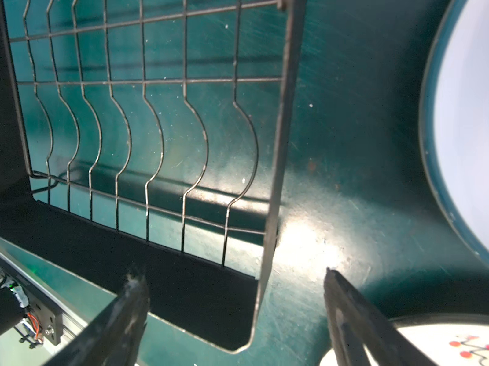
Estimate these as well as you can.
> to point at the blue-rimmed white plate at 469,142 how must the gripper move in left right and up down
Right by 11.2 centimetres, then up by 5.4 centimetres
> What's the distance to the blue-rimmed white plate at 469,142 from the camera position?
Approximately 9.5 centimetres
